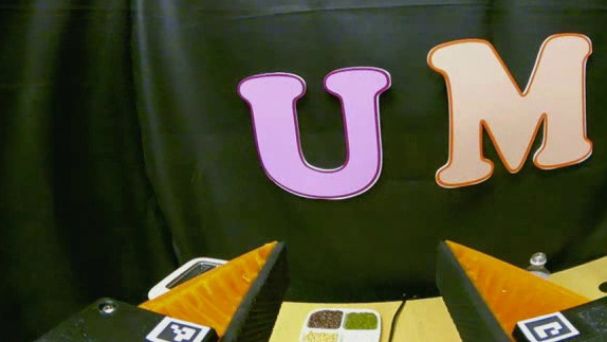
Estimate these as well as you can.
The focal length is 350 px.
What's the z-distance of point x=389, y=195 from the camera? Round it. around 67 cm
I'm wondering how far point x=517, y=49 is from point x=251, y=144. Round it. around 60 cm
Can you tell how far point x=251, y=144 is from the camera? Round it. around 73 cm
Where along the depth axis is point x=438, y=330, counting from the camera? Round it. around 60 cm
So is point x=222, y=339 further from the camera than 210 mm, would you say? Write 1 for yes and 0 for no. 0
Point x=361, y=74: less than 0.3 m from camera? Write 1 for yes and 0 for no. 0
